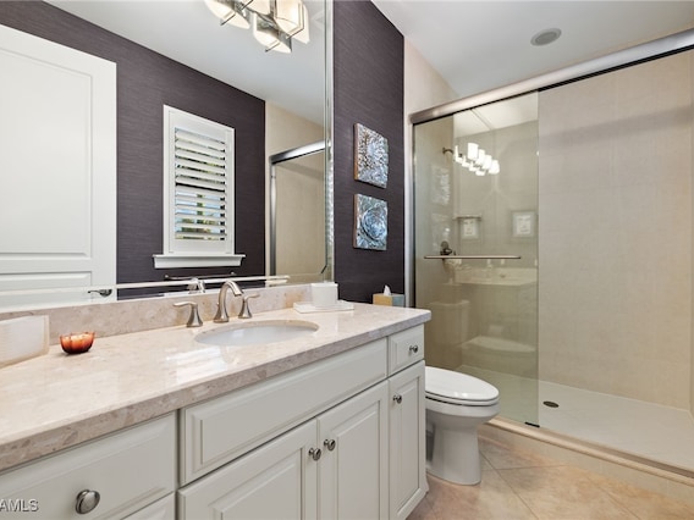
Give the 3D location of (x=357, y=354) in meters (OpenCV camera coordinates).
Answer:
(0.03, 0.29, 1.02)

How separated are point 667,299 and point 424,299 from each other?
5.36 ft

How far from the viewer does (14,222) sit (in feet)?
2.59

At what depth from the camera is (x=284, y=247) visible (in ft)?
4.89

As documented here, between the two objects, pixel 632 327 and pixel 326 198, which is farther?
pixel 632 327

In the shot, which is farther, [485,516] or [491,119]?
[491,119]

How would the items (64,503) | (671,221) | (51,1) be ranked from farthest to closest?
1. (671,221)
2. (51,1)
3. (64,503)

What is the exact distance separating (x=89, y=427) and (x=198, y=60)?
1.18m

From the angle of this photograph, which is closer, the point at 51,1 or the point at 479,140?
the point at 51,1

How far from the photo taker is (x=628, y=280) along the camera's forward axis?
243cm

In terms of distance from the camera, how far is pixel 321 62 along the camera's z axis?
1.67 m

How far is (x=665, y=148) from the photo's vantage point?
2.31m

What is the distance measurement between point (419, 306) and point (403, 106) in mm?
1466

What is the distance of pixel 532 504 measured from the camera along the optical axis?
1.48 meters

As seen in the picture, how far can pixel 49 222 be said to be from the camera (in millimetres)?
848

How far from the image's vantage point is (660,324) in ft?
7.60

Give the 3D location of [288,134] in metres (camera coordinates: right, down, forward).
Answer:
(-0.27, -0.57, 1.51)

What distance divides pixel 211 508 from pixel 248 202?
1.01m

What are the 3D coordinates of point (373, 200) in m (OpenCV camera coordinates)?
(0.16, -0.36, 1.98)

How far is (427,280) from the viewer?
256 centimetres

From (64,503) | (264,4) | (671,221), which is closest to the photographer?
(64,503)

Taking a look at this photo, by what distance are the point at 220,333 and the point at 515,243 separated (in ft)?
6.89

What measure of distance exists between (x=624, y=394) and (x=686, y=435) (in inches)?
21.7
